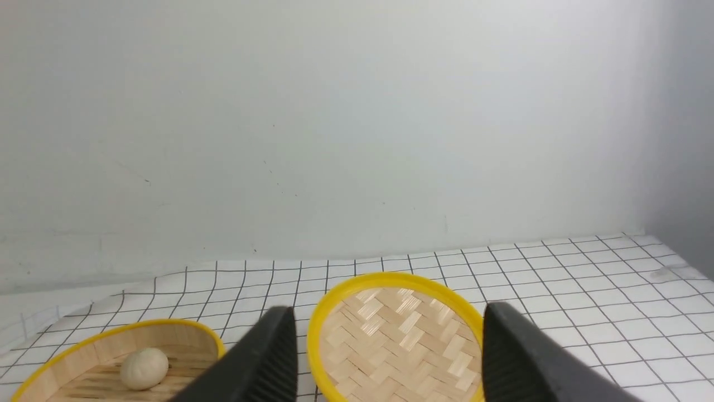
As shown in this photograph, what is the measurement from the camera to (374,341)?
1.995 feet

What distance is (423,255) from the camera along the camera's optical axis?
0.878m

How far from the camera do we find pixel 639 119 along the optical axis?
812 mm

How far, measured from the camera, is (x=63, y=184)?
2.766ft

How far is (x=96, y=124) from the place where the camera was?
0.801m

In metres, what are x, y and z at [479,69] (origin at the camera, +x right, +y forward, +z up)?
(0.171, 0.775, 0.215)

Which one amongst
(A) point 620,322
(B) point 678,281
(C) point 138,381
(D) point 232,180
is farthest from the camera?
(D) point 232,180

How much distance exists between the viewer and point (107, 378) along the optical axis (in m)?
0.611

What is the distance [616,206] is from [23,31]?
975 millimetres

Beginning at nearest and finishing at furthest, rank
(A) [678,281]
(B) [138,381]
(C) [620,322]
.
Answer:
(B) [138,381]
(C) [620,322]
(A) [678,281]

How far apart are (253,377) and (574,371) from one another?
0.053 metres

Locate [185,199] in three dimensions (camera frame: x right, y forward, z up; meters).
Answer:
(-0.307, 0.856, 0.019)

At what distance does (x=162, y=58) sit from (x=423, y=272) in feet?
1.707

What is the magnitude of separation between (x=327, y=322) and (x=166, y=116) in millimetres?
432

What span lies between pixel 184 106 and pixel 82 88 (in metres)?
0.154

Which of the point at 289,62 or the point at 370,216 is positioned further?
the point at 370,216

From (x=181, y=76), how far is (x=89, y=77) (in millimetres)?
138

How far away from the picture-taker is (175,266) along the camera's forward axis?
907mm

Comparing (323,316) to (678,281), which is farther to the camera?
(678,281)

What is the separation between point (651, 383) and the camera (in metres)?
0.548

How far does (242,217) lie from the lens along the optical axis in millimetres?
870

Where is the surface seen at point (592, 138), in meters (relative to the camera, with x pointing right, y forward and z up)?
(0.363, 0.822, 0.116)

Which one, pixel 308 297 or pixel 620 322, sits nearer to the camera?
pixel 620 322
